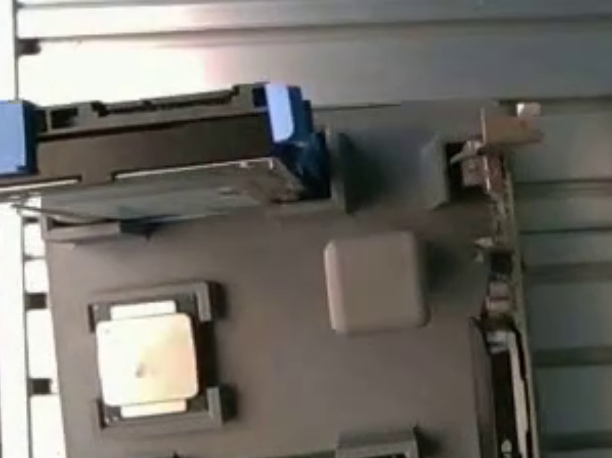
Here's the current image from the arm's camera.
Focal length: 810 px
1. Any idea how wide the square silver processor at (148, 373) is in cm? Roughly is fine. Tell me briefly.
4 centimeters
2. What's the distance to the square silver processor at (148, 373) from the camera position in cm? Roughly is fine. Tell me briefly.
The depth is 35 centimeters.
